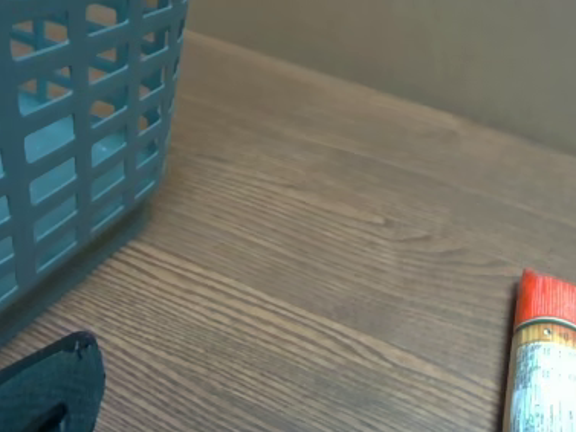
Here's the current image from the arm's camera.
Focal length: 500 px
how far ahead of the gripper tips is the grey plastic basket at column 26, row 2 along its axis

11.0 cm

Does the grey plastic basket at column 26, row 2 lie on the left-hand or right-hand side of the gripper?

left

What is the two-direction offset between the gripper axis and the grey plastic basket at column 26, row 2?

left 11.3 cm; up 5.5 cm

